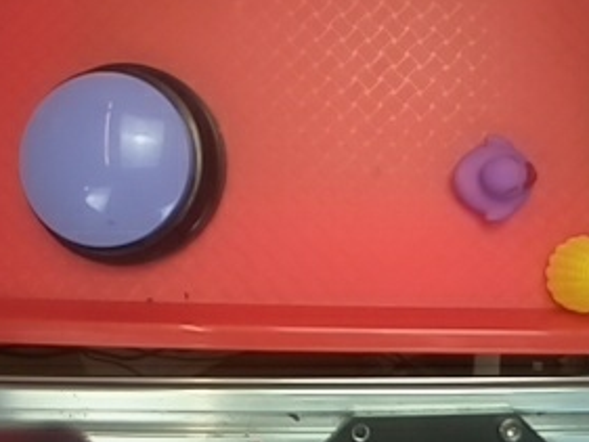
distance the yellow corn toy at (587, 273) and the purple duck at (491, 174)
0.058 m

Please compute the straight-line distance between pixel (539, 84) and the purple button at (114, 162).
0.185 m

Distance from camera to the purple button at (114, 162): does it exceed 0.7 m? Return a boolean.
false

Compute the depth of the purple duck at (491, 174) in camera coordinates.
0.278 m

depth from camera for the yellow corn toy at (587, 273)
0.276 m

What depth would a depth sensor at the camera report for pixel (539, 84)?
0.300 m

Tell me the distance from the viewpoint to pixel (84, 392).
0.296 m

